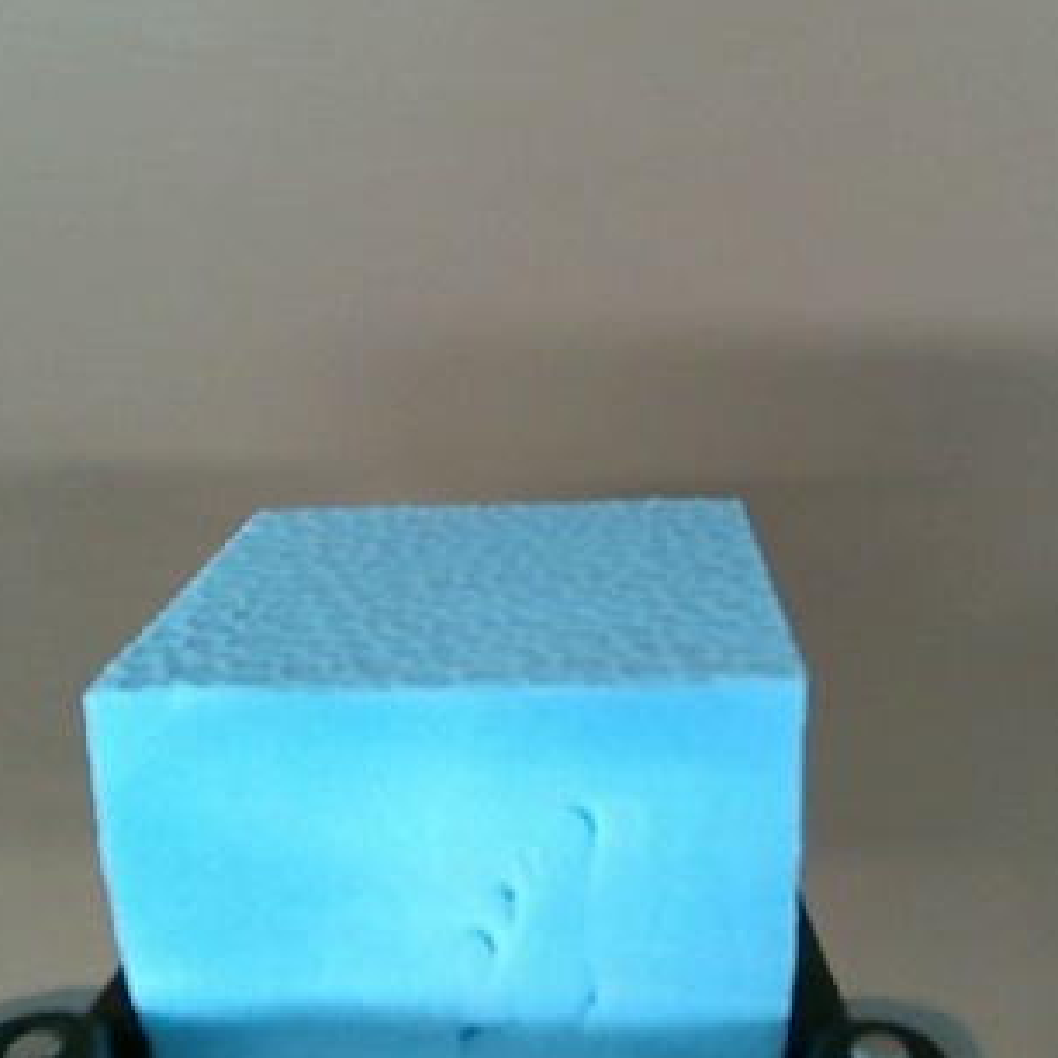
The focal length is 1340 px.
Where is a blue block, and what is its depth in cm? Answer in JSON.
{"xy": [451, 769], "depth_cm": 11.2}
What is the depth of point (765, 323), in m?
0.26
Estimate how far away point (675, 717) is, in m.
0.11
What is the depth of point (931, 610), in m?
0.27
